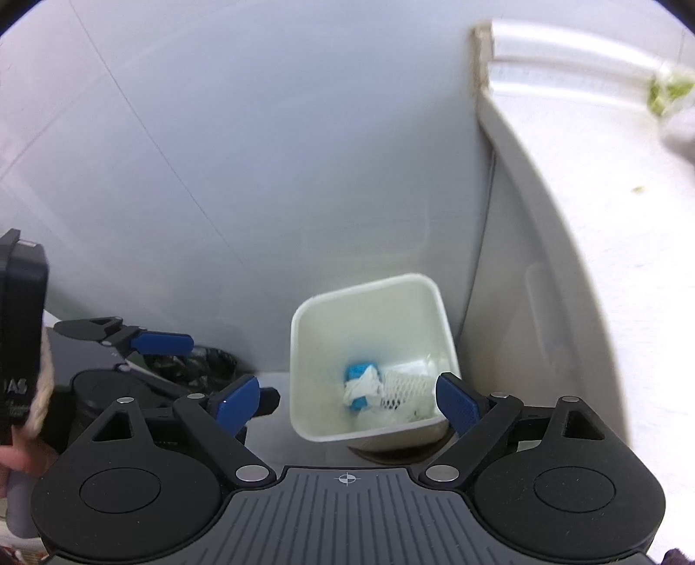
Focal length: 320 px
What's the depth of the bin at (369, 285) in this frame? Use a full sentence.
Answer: Seen from the camera, the bin at (369, 285) lies at a depth of 18.8 inches.
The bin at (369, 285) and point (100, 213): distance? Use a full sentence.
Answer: The real-world distance between the bin at (369, 285) and point (100, 213) is approximately 16.5 inches.
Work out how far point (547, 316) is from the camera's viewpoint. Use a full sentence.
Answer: The distance from the camera to point (547, 316) comes out to 8.4 inches.
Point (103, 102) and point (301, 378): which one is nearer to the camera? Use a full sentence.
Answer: When point (103, 102) and point (301, 378) are compared by distance to the camera, the closer is point (103, 102).
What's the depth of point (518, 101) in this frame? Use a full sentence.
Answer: The depth at point (518, 101) is 7.9 inches.
